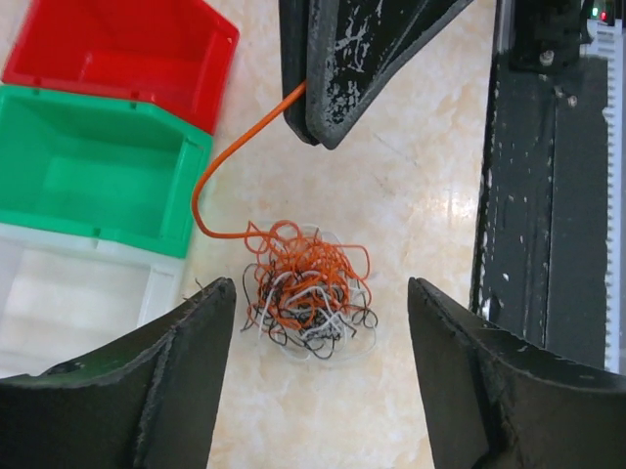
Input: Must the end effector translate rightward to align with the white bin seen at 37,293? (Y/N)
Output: N
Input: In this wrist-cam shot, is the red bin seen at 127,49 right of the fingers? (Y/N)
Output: N
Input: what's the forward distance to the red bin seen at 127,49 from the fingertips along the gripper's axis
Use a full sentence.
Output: Along the gripper's pointing direction, the red bin seen at 127,49 lies ahead of the fingertips by 14.3 inches.
